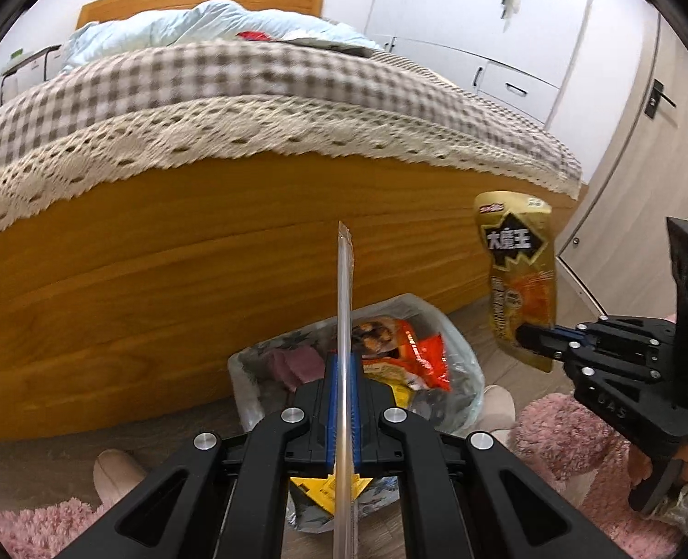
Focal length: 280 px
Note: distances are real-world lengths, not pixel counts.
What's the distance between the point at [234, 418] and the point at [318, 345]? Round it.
21 centimetres
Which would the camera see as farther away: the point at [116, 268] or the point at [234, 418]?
The point at [234, 418]
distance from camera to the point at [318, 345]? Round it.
31 centimetres
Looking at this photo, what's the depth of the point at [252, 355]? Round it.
28 centimetres
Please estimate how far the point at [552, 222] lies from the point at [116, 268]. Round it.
28 centimetres
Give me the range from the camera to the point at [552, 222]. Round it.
14 centimetres
